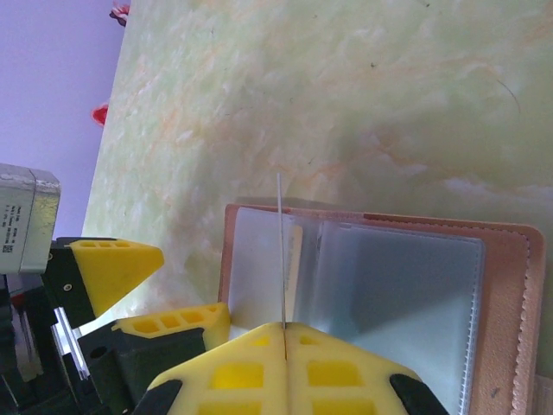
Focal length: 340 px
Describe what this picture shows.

Yellow and black robot gripper fingers hold a thin, needle-like rod above an open brown card holder with clear plastic sleeves, on a pale marbled surface.

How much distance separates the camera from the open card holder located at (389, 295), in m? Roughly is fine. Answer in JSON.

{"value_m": 0.13}

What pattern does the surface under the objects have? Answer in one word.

Marbled

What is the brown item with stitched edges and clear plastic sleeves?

It looks like an open card holder or wallet.

